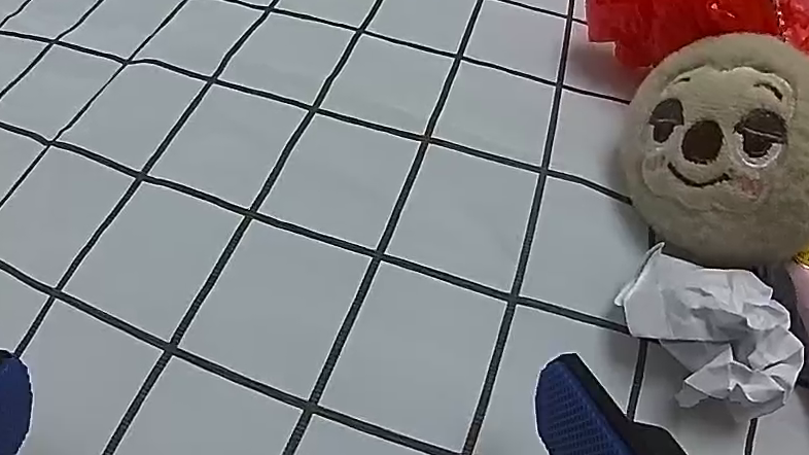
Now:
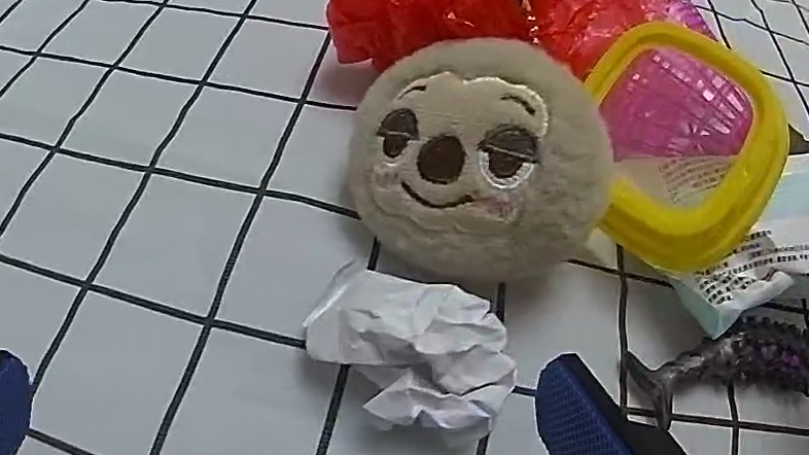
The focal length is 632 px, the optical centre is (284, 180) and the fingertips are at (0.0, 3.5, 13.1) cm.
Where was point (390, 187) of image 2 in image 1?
[658, 170]
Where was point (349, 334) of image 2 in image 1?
[678, 311]
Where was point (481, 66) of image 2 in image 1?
[738, 58]
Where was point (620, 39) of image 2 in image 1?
out of view
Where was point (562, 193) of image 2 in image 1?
[806, 171]
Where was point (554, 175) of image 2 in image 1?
[799, 154]
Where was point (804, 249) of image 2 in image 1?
out of view
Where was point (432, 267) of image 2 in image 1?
[694, 246]
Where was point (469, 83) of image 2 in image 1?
[727, 73]
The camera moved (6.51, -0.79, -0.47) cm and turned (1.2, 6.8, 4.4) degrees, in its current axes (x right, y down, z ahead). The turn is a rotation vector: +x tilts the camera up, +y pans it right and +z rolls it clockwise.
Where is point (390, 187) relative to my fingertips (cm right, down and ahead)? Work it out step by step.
Same point in image 1: (658, 170)
Lens distortion: too large to triangulate
Estimated depth ~ 16.4 cm
Right of the camera = (x - centre x) * depth / focal length = (390 - 284) * 16.4 / 632 = 2.8 cm
Down from the camera = (y - centre y) * depth / focal length = (187 - 180) * 16.4 / 632 = 0.2 cm
From the fingertips = (right, down, depth) - fingertips = (2.8, 0.2, 16.4) - (0.0, 3.5, 13.1) = (2.8, -3.3, 3.3) cm
Would closing now pinch that exact spot? no
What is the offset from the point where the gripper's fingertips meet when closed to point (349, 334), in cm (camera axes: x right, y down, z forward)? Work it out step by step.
Same point in image 1: (678, 311)
Lens distortion: too large to triangulate
Estimated depth ~ 14.0 cm
Right of the camera = (x - centre x) * depth / focal length = (349 - 284) * 14.0 / 632 = 1.4 cm
Down from the camera = (y - centre y) * depth / focal length = (334 - 180) * 14.0 / 632 = 3.4 cm
From the fingertips = (right, down, depth) - fingertips = (1.4, 3.4, 14.0) - (0.0, 3.5, 13.1) = (1.4, -0.1, 0.9) cm
Would closing now pinch that exact spot? maybe
